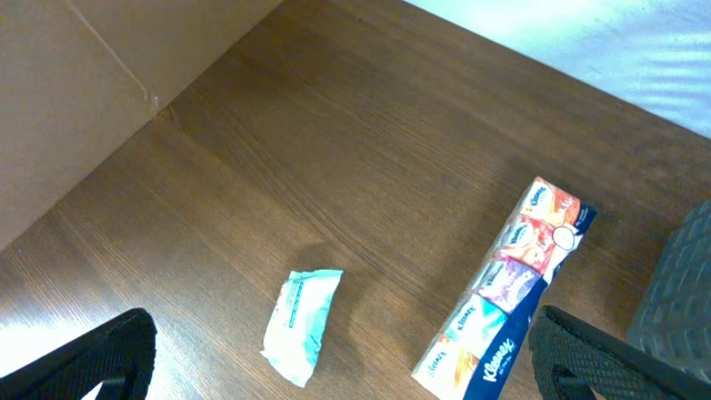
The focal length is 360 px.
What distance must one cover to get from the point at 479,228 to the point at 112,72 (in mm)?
533

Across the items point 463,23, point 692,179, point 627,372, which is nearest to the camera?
point 627,372

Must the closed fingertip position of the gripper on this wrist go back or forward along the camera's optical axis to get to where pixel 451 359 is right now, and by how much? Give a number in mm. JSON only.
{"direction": "forward", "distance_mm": 256}

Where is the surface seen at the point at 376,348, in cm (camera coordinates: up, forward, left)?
(-16.9, 41.3, -2.2)

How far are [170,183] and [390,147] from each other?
12.75 inches

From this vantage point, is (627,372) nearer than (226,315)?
Yes

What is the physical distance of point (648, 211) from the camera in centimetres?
45.3

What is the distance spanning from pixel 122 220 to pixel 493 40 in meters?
0.631

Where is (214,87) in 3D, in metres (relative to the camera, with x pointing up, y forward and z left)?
(0.187, 0.591, 0.233)

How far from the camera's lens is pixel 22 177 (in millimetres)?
470

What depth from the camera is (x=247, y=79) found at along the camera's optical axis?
592mm

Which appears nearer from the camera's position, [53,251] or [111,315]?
[111,315]

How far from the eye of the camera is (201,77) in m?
0.602

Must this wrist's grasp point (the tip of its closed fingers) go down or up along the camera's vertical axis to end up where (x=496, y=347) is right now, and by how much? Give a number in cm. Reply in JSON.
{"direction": "down", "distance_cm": 10.9}

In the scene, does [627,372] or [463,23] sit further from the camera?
[463,23]

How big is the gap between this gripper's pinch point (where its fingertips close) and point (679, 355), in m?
0.336

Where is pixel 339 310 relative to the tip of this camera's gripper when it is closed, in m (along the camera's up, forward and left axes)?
(-0.098, 0.338, 0.020)

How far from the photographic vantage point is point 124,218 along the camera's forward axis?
506 mm

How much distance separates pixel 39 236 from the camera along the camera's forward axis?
505 millimetres

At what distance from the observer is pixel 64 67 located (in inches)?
17.25

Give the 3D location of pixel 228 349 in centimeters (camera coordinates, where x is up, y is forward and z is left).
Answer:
(-17.6, 42.5, 15.2)

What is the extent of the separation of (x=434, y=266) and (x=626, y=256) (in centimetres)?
23.1

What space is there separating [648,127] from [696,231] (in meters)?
0.199

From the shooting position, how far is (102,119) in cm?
51.3

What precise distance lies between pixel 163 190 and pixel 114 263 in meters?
0.116

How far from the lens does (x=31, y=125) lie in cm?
44.4

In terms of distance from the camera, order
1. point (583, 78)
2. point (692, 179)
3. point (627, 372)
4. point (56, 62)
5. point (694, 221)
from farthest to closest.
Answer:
point (583, 78) > point (692, 179) > point (56, 62) > point (694, 221) > point (627, 372)
